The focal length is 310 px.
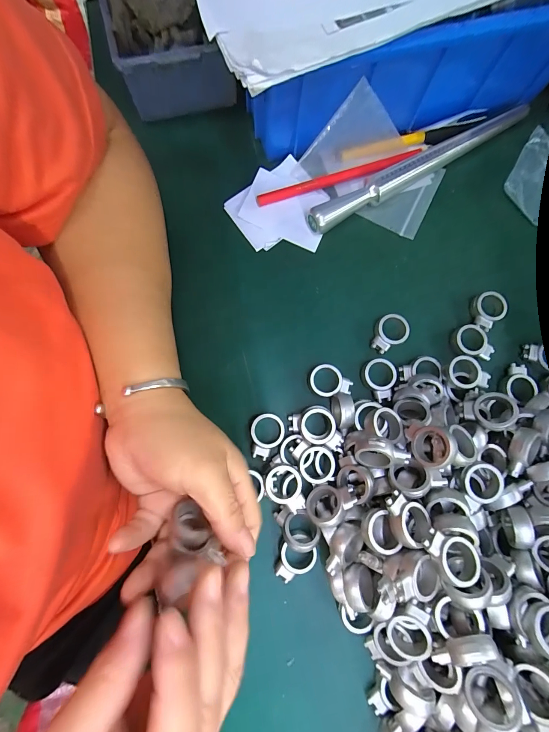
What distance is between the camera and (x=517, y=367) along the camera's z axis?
254mm

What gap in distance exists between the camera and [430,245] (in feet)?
0.918

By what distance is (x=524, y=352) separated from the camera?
25.9 cm

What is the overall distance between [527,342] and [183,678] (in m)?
0.318

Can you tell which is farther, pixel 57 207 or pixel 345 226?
pixel 345 226

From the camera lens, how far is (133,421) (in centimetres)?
17.7

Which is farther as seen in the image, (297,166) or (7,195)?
(297,166)

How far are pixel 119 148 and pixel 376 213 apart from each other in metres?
0.207

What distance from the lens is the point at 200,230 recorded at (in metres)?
0.277

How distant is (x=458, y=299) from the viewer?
0.896ft

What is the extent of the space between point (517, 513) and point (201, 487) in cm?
20.6

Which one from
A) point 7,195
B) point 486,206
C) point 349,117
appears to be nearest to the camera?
point 7,195

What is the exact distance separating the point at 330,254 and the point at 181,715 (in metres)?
0.287

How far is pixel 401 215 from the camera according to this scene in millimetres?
282

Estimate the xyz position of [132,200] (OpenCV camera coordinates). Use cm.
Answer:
(-9.5, -11.1, 21.0)

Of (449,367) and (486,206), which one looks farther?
(486,206)

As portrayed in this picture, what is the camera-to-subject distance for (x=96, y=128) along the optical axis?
0.185m

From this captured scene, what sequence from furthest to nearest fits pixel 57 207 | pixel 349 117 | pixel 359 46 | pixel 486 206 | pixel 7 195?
1. pixel 486 206
2. pixel 349 117
3. pixel 359 46
4. pixel 57 207
5. pixel 7 195

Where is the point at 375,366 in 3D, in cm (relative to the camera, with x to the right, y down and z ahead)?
(8.1, 0.0, 24.9)

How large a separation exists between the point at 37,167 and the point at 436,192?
30.0 cm

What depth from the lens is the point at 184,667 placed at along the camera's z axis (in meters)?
0.124

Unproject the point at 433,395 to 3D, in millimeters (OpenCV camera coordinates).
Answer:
(116, 21, 229)

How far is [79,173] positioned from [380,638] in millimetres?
343
